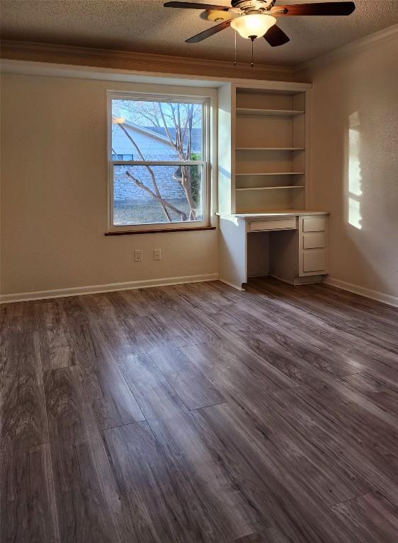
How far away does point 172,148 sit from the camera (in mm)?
5281

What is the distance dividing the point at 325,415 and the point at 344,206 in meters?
3.15

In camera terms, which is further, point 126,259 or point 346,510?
point 126,259

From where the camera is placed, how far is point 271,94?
554 cm

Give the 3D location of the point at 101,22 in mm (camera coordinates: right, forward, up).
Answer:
(-809, 3936, 2074)

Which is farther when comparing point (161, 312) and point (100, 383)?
point (161, 312)

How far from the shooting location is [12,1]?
3473mm

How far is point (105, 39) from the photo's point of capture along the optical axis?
14.3 feet

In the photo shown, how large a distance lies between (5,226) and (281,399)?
3351mm

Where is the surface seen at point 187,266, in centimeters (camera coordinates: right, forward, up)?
(-14, 548, 6)

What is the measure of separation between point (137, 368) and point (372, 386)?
1.41m

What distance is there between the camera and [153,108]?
515 centimetres

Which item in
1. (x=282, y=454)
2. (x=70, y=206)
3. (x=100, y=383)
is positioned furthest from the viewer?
(x=70, y=206)

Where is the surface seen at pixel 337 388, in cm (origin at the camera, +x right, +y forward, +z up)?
(78, 267, -66)

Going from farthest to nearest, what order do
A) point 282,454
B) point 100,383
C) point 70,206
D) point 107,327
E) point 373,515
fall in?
point 70,206 > point 107,327 > point 100,383 > point 282,454 > point 373,515

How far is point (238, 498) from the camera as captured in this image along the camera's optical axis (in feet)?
5.74

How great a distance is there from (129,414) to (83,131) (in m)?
3.37

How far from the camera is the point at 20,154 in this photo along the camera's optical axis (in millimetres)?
4609

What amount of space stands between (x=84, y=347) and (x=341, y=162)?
3.31 m

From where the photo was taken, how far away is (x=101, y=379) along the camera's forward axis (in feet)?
9.37

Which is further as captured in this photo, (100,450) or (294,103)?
(294,103)

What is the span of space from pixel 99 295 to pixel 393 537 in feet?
12.7

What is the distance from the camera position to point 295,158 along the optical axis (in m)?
5.69
